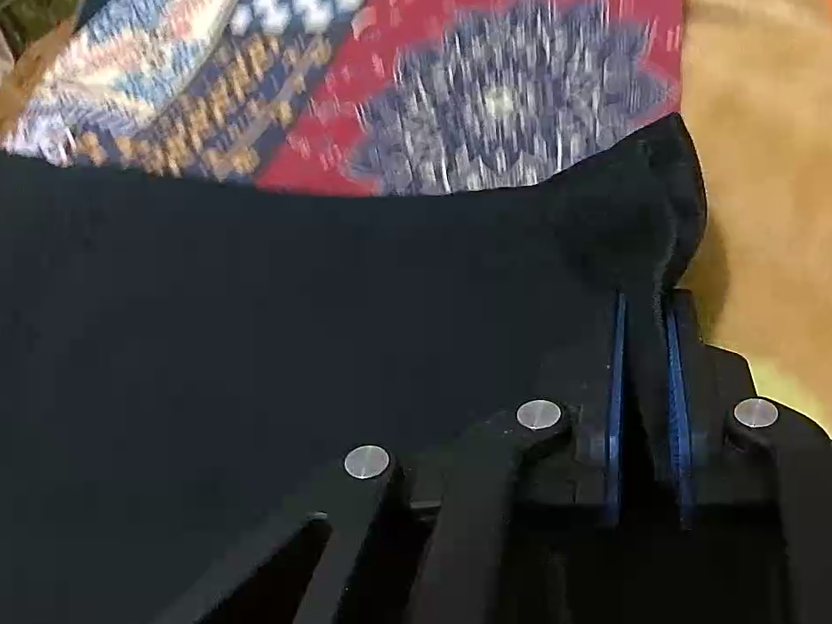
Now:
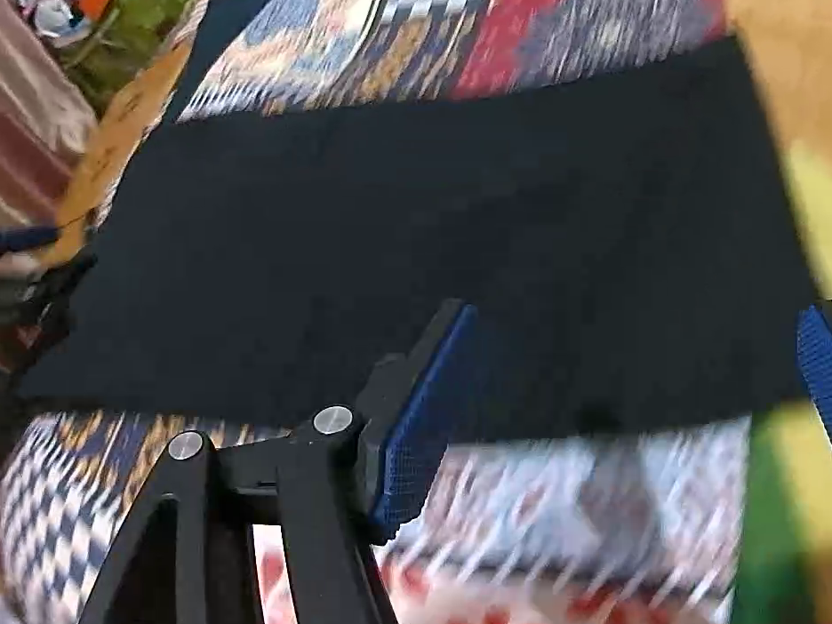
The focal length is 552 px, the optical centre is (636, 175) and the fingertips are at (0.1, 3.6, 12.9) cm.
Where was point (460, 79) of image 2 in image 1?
[284, 148]
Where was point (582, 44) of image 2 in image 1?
[460, 105]
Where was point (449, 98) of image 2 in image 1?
[259, 179]
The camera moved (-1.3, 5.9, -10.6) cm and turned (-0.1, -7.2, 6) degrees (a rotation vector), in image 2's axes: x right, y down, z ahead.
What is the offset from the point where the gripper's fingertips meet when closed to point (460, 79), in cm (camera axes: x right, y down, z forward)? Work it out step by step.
In image 1: (284, 148)
Lens distortion: large, but it mostly cancels out here
Corrected for the turn = (284, 148) rotated by (0.1, 7.2, -6) degrees = (374, 180)
Disparity in y = 180 - 79 = 101 px
Pixels from centre = 180 - 175 = 5 px
Depth = (focal length × move down - pixels from centre × move ahead) / disparity = (552 × 5.9 - 5 × (-10.6)) / 101 = (3256.8 - (-53)) / 101 = 3309.8 / 101 = 32.8 cm
Right of the camera ≈ -11.0 cm
Down from the camera ≈ -6.0 cm
From the fingertips = (right, down, depth) - fingertips = (-11.0, -6.0, 32.8) - (0.1, 3.6, 12.9) = (-11.1, -9.6, 19.9) cm
If I closed now, would that point be between the fingertips? no
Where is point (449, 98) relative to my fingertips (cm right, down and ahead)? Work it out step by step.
In image 1: (259, 179)
Lens distortion: too large to triangulate
Depth ≈ 30.5 cm
Right of the camera ≈ -10.9 cm
Down from the camera ≈ -4.5 cm
From the fingertips = (right, down, depth) - fingertips = (-10.9, -4.5, 30.5) - (0.1, 3.6, 12.9) = (-11.0, -8.1, 17.6) cm
If I closed now, would that point be between the fingertips? no
